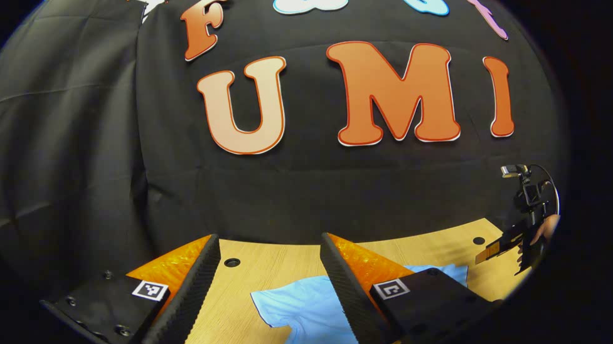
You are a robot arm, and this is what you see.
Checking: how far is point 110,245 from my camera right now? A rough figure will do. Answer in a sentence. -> The camera sees point 110,245 at a depth of 412 millimeters.
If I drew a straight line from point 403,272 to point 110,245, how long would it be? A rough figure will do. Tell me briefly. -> Straight-line distance, point 403,272 to point 110,245: 847 millimeters.
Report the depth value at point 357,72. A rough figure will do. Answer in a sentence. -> The depth of point 357,72 is 476 millimeters.
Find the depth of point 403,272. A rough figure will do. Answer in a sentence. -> Seen from the camera, point 403,272 lies at a depth of 95 millimeters.
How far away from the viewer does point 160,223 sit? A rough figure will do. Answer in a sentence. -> The picture puts point 160,223 at a depth of 639 millimeters.
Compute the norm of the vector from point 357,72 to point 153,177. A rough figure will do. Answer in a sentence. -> As the crow flies, point 357,72 to point 153,177 is 828 millimeters.
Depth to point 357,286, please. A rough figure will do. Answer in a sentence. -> The depth at point 357,286 is 90 millimeters.
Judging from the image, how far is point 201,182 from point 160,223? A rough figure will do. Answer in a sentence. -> Between point 201,182 and point 160,223, the distance is 288 millimeters.
